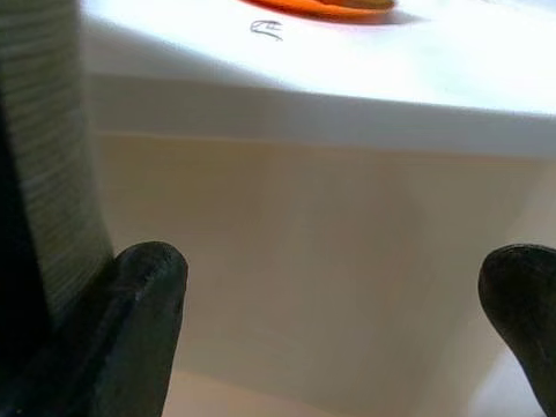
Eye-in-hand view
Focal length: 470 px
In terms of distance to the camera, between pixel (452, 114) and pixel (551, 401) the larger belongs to pixel (452, 114).
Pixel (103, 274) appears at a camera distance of 7.9 cm.
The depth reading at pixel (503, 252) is 9.2 cm.
